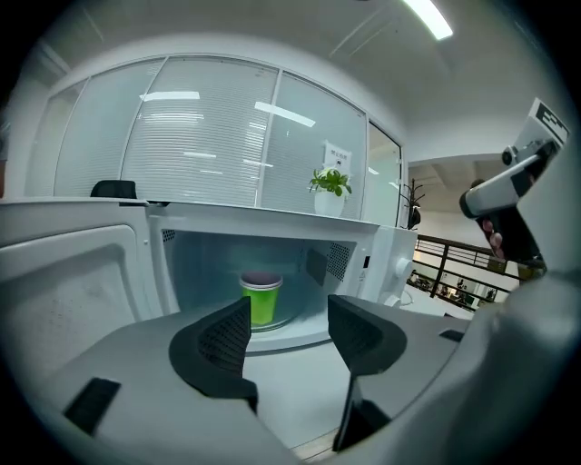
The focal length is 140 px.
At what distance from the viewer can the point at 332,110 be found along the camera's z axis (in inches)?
45.13

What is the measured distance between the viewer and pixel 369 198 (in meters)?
1.54

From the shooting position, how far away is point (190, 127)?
0.74 metres

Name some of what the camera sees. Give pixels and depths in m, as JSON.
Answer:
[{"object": "green cup", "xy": [260, 301], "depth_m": 0.212}, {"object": "turntable plate", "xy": [283, 321], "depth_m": 0.245}]

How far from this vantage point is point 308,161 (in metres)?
1.14

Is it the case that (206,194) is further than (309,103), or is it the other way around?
(309,103)

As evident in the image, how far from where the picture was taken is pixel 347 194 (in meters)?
0.36

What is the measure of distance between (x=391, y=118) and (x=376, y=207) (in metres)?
1.57

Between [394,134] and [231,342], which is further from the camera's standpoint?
[394,134]

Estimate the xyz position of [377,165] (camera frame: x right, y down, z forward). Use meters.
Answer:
(1.164, -0.872, 1.543)

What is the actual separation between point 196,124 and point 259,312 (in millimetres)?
1260

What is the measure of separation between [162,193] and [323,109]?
1625 millimetres

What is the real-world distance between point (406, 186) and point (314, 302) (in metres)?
2.49

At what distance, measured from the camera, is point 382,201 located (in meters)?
1.67

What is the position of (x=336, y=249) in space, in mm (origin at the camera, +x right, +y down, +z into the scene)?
(96, 37, 272)

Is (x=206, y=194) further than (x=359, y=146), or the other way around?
(x=359, y=146)

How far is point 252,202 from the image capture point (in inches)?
40.10

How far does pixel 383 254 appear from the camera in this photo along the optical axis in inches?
8.41
